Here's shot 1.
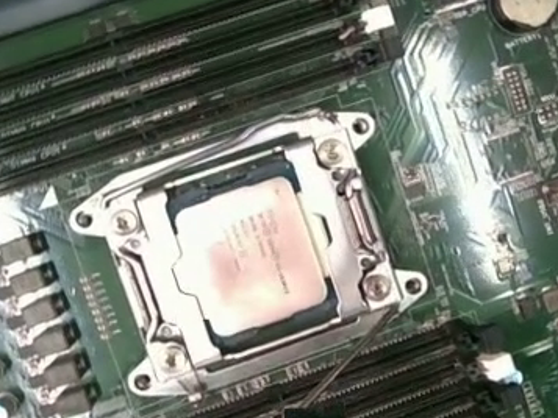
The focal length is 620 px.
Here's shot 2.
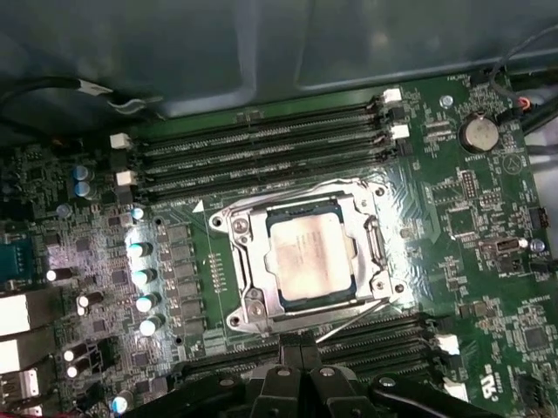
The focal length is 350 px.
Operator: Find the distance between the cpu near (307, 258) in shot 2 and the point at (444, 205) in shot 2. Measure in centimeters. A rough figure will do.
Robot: It's about 9 centimetres.
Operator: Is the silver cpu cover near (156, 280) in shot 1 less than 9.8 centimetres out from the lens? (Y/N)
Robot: N.
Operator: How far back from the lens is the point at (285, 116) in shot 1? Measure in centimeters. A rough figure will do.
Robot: Looks like 20 centimetres.
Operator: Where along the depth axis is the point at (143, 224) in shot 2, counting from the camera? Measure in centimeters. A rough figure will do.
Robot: Estimated at 19 centimetres.
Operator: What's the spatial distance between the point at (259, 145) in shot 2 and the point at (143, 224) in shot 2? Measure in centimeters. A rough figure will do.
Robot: Looks like 8 centimetres.
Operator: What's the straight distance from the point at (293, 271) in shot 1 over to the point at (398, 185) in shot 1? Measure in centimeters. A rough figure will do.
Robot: Roughly 5 centimetres in a straight line.
